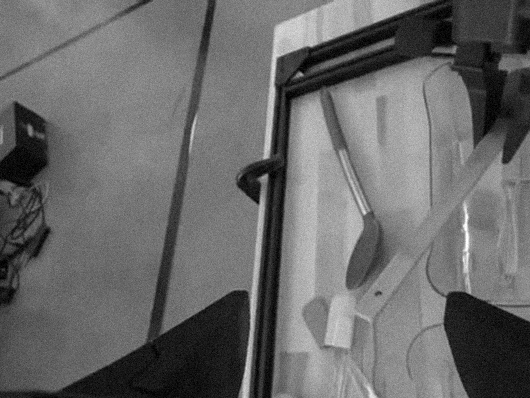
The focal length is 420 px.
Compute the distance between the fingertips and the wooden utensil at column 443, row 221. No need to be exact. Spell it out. Twenty-two centimetres.
